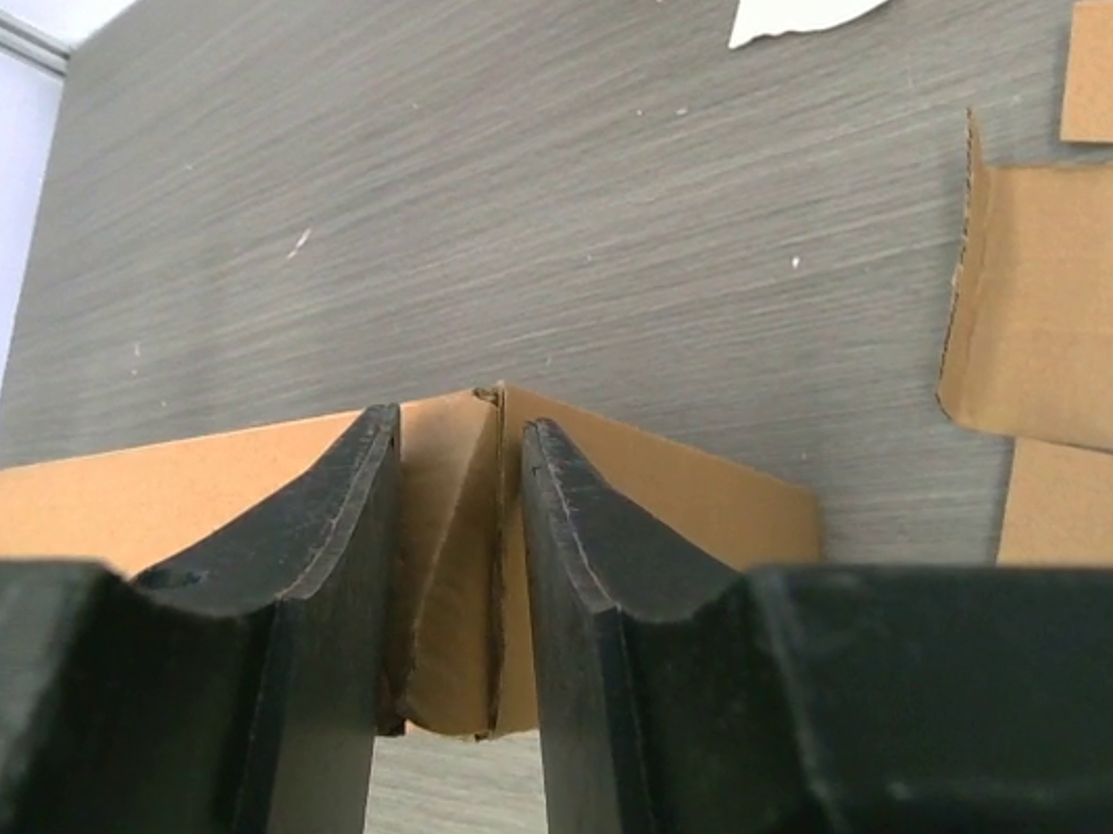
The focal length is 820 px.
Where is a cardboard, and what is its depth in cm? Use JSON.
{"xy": [1103, 44], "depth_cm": 24.5}
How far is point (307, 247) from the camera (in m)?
0.502
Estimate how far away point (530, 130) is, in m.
0.407
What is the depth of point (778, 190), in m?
0.316
